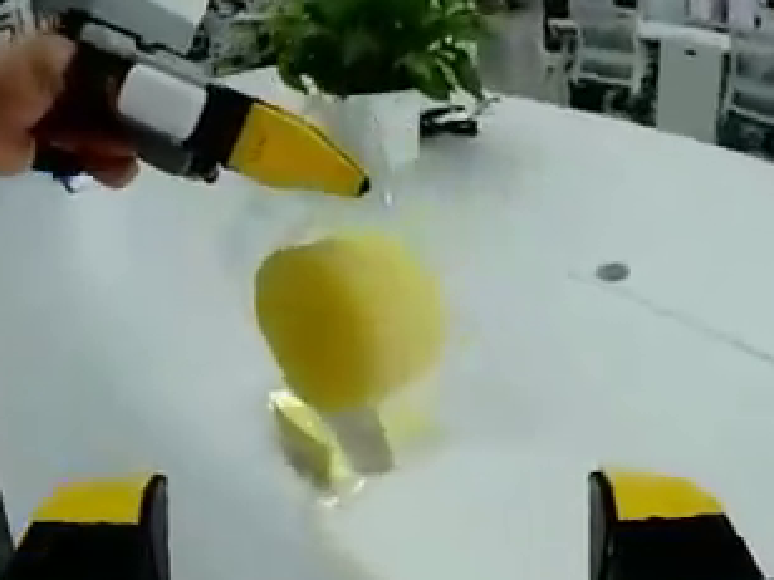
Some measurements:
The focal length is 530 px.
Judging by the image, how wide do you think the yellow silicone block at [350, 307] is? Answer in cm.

7.7 cm

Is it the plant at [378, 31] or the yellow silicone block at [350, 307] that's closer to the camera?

the yellow silicone block

